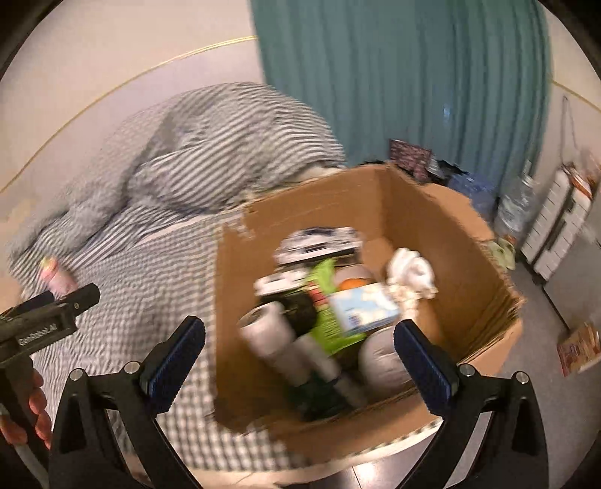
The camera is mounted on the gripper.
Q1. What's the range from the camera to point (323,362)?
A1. 22.8 centimetres

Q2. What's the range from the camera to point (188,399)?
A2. 26.5 centimetres

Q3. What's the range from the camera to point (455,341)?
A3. 23.3 centimetres

